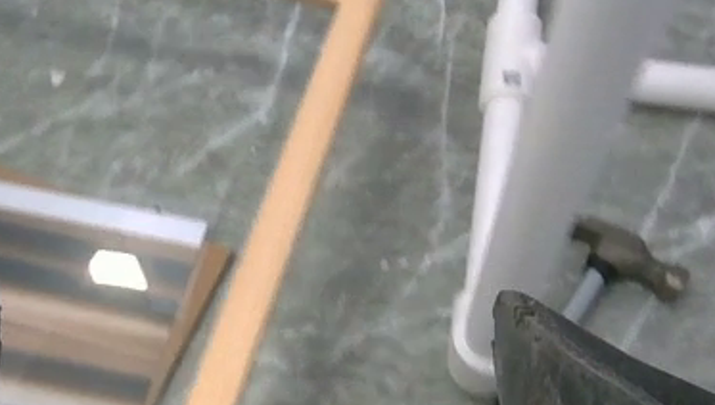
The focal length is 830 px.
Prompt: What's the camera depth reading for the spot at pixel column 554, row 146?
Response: 244 mm

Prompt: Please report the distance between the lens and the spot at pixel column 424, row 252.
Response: 472 mm

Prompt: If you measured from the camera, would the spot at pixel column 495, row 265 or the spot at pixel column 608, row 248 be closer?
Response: the spot at pixel column 495, row 265

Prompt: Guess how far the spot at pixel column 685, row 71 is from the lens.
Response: 498 mm

